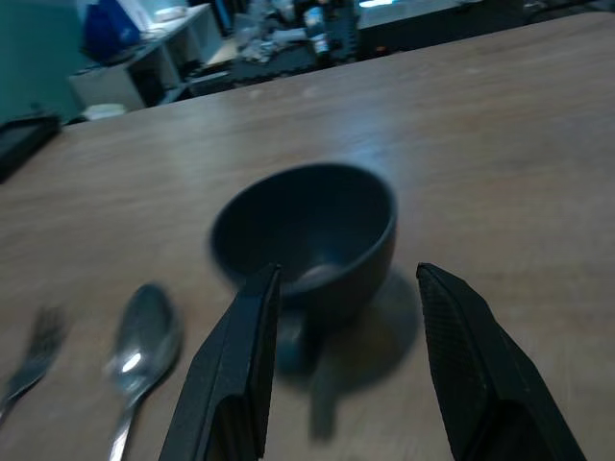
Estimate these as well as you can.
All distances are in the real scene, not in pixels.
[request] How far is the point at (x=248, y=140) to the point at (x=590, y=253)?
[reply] approx. 32.3 centimetres
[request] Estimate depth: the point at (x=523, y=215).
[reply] approx. 22.7 centimetres
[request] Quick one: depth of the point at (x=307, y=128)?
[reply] approx. 40.9 centimetres
